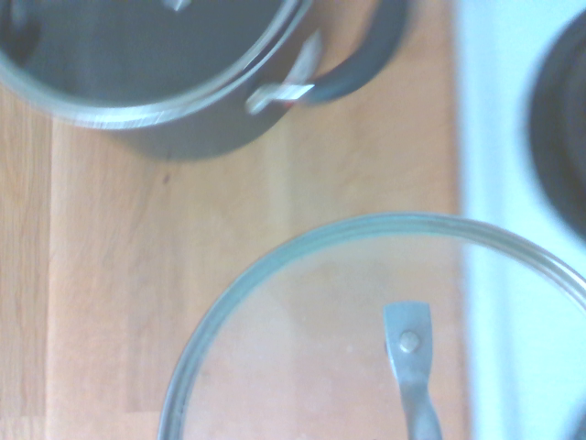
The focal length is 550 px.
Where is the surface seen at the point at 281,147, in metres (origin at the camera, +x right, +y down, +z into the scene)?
(-0.008, -0.042, 0.340)

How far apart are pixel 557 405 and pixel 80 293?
28.4 cm

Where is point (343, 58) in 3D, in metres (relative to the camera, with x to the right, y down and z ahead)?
(0.031, -0.098, 0.347)

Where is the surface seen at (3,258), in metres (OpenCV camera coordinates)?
(-0.184, 0.028, 0.354)

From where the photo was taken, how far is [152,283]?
0.34 m

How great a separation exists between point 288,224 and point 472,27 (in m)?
0.16

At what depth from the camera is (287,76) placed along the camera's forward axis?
0.29 m

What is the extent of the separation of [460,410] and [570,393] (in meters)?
0.06

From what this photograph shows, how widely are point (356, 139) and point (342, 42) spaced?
0.06 meters

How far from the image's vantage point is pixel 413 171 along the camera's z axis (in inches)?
12.95

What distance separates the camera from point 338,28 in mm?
350

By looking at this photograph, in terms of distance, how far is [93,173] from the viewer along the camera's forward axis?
0.35 m

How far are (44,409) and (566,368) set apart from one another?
0.30m

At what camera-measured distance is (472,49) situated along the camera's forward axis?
33.8cm

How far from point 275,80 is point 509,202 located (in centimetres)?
15.3

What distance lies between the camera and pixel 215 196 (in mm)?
340

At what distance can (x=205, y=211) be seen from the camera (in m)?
0.34

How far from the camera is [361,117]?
33.7 cm
